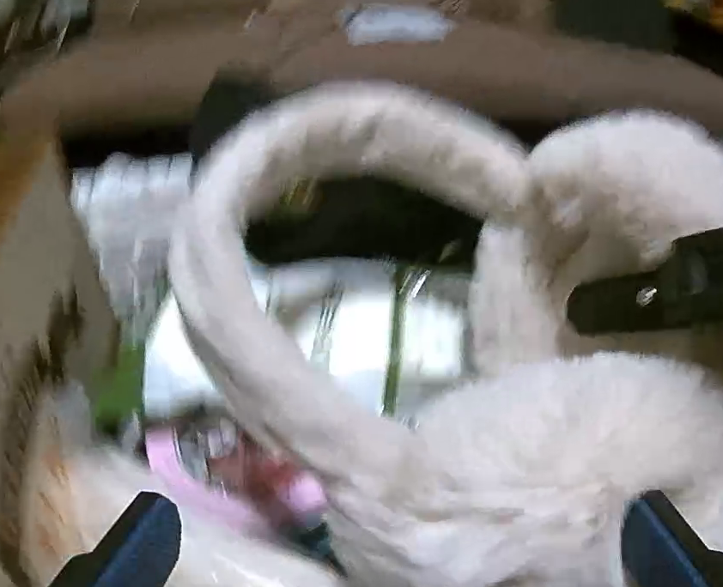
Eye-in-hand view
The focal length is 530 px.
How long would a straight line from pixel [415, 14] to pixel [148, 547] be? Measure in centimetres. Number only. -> 135.6
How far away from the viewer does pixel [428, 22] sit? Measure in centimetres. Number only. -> 112.9
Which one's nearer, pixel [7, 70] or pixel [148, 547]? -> pixel [148, 547]
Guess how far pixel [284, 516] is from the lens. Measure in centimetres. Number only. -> 22.3
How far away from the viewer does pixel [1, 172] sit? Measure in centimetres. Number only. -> 26.9
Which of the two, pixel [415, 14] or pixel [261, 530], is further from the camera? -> pixel [415, 14]
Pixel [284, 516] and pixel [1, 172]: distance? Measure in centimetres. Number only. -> 26.5
